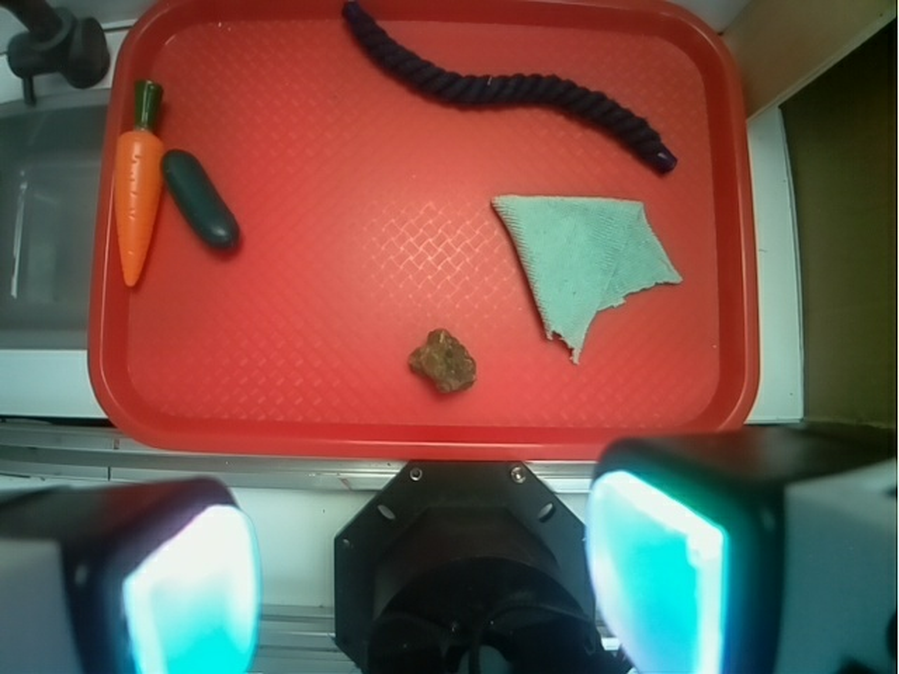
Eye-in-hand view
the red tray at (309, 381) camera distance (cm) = 27.9
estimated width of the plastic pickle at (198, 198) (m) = 0.024
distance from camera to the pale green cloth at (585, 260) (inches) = 11.1
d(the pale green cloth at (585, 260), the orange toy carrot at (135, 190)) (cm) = 27.3
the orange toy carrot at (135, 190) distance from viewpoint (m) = 0.265
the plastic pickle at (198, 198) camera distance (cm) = 26.5
